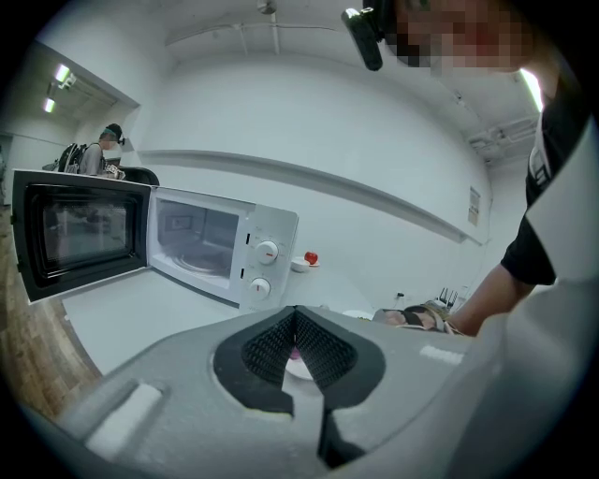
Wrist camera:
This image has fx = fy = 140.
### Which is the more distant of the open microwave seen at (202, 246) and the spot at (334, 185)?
The spot at (334, 185).

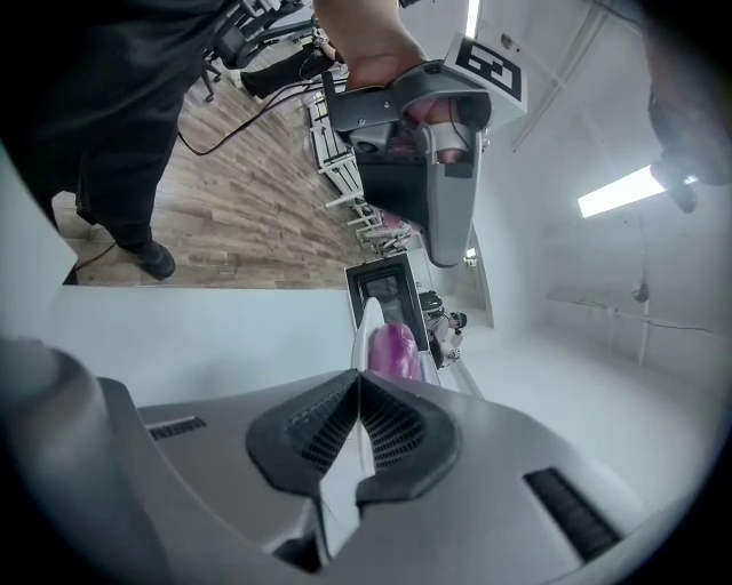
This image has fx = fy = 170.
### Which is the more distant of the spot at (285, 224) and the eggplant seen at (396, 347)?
The spot at (285, 224).

